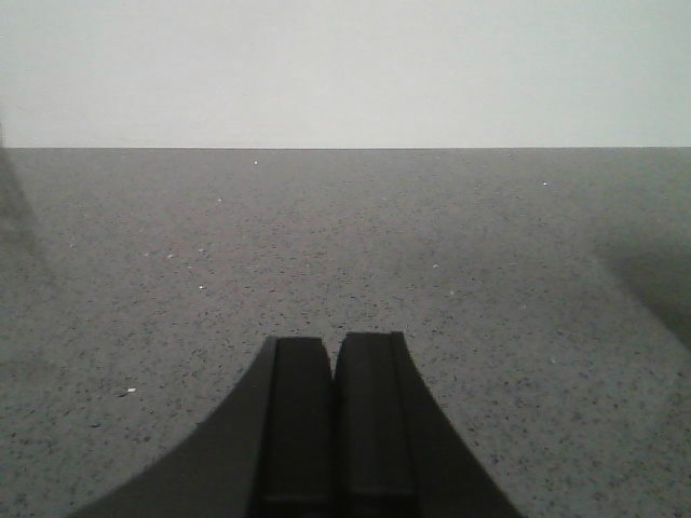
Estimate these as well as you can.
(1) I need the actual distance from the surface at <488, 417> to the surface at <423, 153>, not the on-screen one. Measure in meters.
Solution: about 0.396 meters
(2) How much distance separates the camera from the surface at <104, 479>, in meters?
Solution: about 0.213 meters
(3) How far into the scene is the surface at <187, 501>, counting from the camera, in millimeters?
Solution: about 63 millimeters
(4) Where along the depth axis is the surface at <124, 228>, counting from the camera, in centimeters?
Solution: about 42.2 centimeters
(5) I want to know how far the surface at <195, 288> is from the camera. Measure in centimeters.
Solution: about 34.0 centimeters
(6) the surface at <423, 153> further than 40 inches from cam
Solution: no
